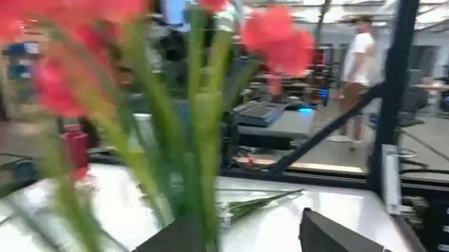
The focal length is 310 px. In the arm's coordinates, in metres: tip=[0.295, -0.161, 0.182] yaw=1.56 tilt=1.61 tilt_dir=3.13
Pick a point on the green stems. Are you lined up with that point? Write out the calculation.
Green stems: pixel (200, 176)
Going straight down, the gripper lands: below the picture
Gap right in the picture ≈ -0.019 m
Gap up in the picture ≈ 0.007 m
Picture right, in the arm's axes = (cos(yaw), sin(yaw)) = (cos(1.56), sin(1.56)) = (0.011, 1.000)
Picture up, in the arm's axes = (-sin(yaw), cos(yaw)) = (-1.000, 0.011)
Move = gap right × picture right + gap up × picture up = -0.019 × (0.011, 1.000) + 0.007 × (-1.000, 0.011) = (-0.007, -0.019) m
New position = tip + move = (0.295, -0.161) + (-0.007, -0.019) = (0.288, -0.180) m
Distance to move = √((-0.007)² + (-0.019)²) = 0.02025 m
Lined up (within 0.02 m)? 0.02025 ≥ 0.02, so no
